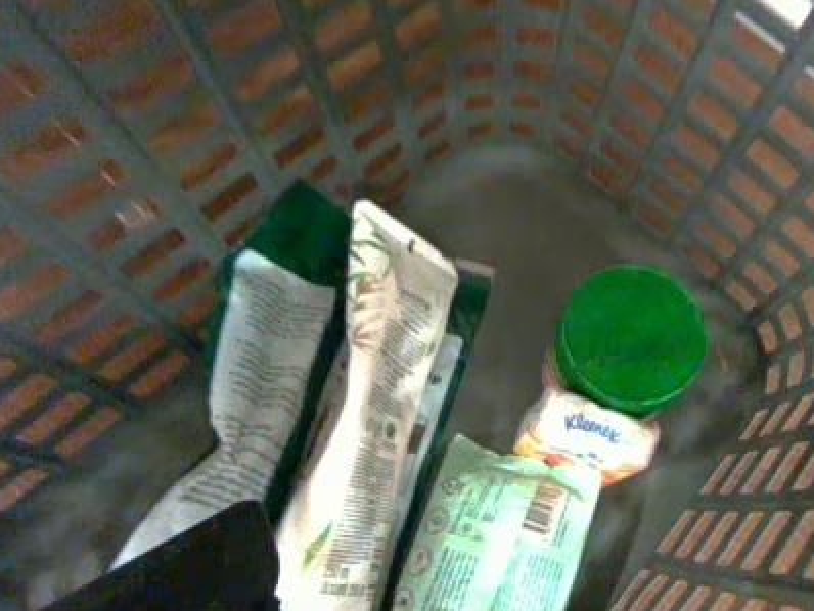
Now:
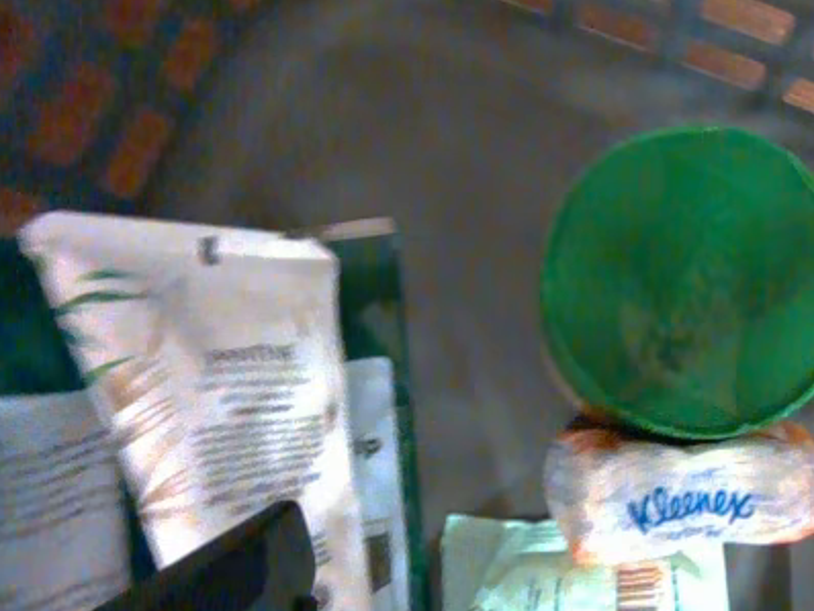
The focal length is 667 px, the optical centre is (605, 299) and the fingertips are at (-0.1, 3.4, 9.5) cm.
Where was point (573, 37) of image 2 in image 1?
[629, 218]
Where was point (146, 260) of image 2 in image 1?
[391, 237]
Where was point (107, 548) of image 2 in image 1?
[310, 356]
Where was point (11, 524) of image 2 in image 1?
[277, 329]
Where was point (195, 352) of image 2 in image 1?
[397, 285]
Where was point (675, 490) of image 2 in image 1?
[587, 417]
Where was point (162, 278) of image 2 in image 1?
[394, 248]
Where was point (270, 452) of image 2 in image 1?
[403, 348]
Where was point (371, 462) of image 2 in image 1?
[433, 387]
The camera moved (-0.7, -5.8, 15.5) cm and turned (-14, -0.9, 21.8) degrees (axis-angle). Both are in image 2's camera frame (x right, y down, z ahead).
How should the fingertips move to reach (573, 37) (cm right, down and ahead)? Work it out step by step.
Match in image 1: (629, 218)
Lens distortion: small
Without the rotation = (629, 218) rotated by (14, 0.9, -21.8) degrees = (575, 43)
Shift in y = 43 - 37 = 6 px, too small to triangulate
Depth ≈ 22.7 cm
Right of the camera = (x - centre x) * depth / focal length = (573 - 605) * 22.7 / 667 = -1.1 cm
Down from the camera = (y - centre y) * depth / focal length = (37 - 299) * 22.7 / 667 = -8.9 cm
Offset = (right, down, depth) - fingertips = (-1.1, -8.9, 22.7) - (-0.1, 3.4, 9.5) = (-1.0, -12.3, 13.2) cm
Between the fingers? no
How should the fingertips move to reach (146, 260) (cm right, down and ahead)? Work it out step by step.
Match in image 1: (391, 237)
Lens distortion: small
Without the rotation = (391, 237) rotated by (14, 0.9, -21.8) degrees = (355, 158)
Shift in x = 355 - 146 = 209 px
Pixels from centre = 355 - 605 = -250 px
Depth = (focal length * move right - pixels from centre * move ahead) / shift = (667 * (-0.7) - (-250) * 15.5) / 209 = (-466.9 - (-3875)) / 209 = 3408.1 / 209 = 16.3 cm
Right of the camera ≈ -11.4 cm
Down from the camera ≈ -1.0 cm
Offset = (right, down, depth) - fingertips = (-11.4, -1.0, 16.3) - (-0.1, 3.4, 9.5) = (-11.3, -4.4, 6.8) cm
Between the fingers? no
